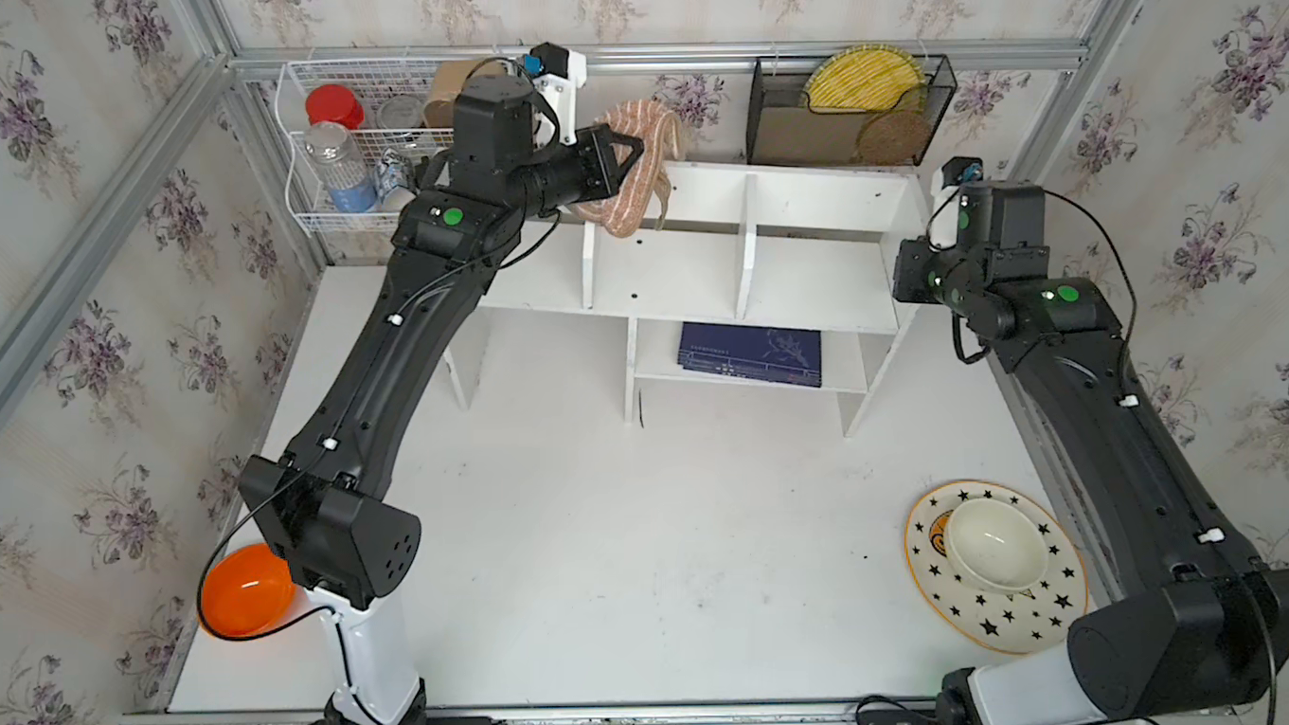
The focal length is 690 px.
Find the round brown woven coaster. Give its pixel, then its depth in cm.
(889, 137), 99.1 cm
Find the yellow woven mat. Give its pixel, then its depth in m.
(854, 81), 0.967 m
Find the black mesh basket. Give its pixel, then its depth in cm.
(783, 132), 97.3 cm
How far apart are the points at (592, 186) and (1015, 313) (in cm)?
37.3
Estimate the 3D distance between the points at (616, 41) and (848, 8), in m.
0.32
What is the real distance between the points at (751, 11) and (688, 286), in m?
0.41
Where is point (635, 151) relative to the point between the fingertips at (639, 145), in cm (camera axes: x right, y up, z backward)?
-0.4, -0.9, 1.3
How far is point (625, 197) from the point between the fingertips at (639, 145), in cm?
6.3
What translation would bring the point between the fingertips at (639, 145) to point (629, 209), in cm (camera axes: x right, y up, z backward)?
-1.1, -7.0, 1.7
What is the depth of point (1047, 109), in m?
1.04
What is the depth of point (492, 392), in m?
1.05
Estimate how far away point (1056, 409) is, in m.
0.57
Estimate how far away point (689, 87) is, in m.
1.04
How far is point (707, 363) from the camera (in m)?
0.92
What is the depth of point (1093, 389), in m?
0.49
